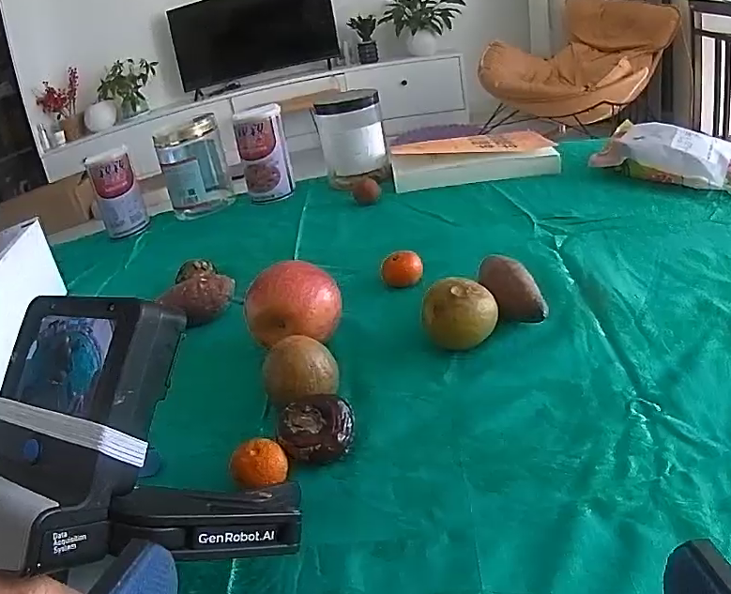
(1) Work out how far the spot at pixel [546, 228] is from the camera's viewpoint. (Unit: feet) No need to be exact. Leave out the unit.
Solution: 2
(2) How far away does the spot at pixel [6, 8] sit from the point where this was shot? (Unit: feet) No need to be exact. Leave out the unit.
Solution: 8
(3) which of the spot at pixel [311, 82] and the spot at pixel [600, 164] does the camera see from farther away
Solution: spot at pixel [311, 82]
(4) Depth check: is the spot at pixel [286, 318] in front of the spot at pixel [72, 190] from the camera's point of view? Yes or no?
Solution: Yes.
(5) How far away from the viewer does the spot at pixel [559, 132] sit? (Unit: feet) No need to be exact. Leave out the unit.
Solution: 7
